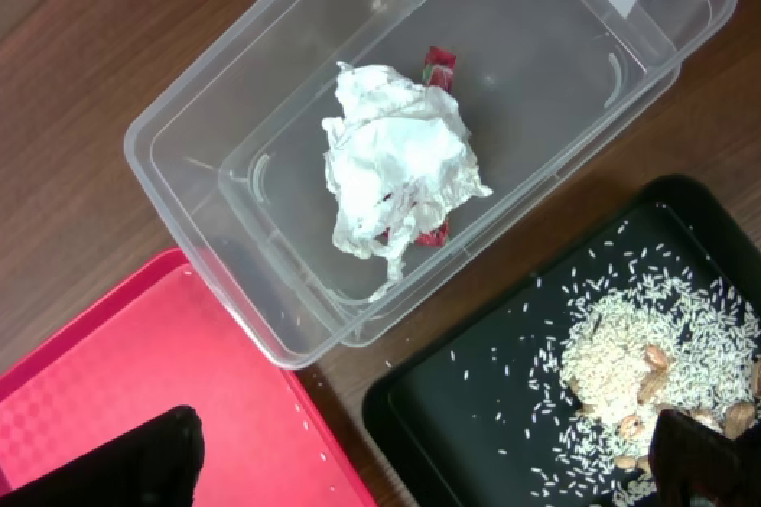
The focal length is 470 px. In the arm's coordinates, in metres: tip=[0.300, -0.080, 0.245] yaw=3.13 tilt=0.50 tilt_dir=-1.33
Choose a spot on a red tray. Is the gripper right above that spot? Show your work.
Red tray: pixel (156, 353)
Going straight down, the gripper lands at: (474, 325)
Gap right in the picture ≈ -0.262 m
Gap up in the picture ≈ -0.028 m
Picture right, in the arm's axes = (cos(yaw), sin(yaw)) = (cos(3.13), sin(3.13)) = (-1.000, 0.012)
Picture up, in the arm's axes = (-sin(yaw), cos(yaw)) = (-0.012, -1.000)
Move = gap right × picture right + gap up × picture up = -0.262 × (-1.000, 0.012) + (-0.028) × (-0.012, -1.000) = (0.262, 0.025) m
Goal = tip + move = (0.300, -0.080) + (0.262, 0.025) = (0.562, -0.055) m
Length of the move = √(0.262² + 0.025²) = 0.263 m
Lined up (within 0.02 m)? 0.263 ≥ 0.02, so no
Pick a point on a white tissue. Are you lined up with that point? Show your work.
White tissue: pixel (399, 156)
Going straight down, the gripper lands at: (474, 325)
Gap right in the picture ≈ -0.047 m
Gap up in the picture ≈ 0.115 m
Picture right, in the arm's axes = (cos(yaw), sin(yaw)) = (cos(3.13), sin(3.13)) = (-1.000, 0.012)
Picture up, in the arm's axes = (-sin(yaw), cos(yaw)) = (-0.012, -1.000)
Move = gap right × picture right + gap up × picture up = -0.047 × (-1.000, 0.012) + 0.115 × (-0.012, -1.000) = (0.046, -0.116) m
Goal = tip + move = (0.300, -0.080) + (0.046, -0.116) = (0.346, -0.196) m
Length of the move = √(0.046² + (-0.116)²) = 0.125 m
Lined up (within 0.02 m)? 0.125 ≥ 0.02, so no
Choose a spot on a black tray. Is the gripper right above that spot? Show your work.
Black tray: pixel (438, 434)
Going straight down, the gripper lands at: (474, 325)
Gap right in the picture ≈ -0.026 m
Gap up in the picture ≈ -0.081 m
Picture right, in the arm's axes = (cos(yaw), sin(yaw)) = (cos(3.13), sin(3.13)) = (-1.000, 0.012)
Picture up, in the arm's axes = (-sin(yaw), cos(yaw)) = (-0.012, -1.000)
Move = gap right × picture right + gap up × picture up = -0.026 × (-1.000, 0.012) + (-0.081) × (-0.012, -1.000) = (0.027, 0.081) m
Goal = tip + move = (0.300, -0.080) + (0.027, 0.081) = (0.327, 0.001) m
Length of the move = √(0.027² + 0.081²) = 0.085 m
Lined up (within 0.02 m)? 0.085 ≥ 0.02, so no
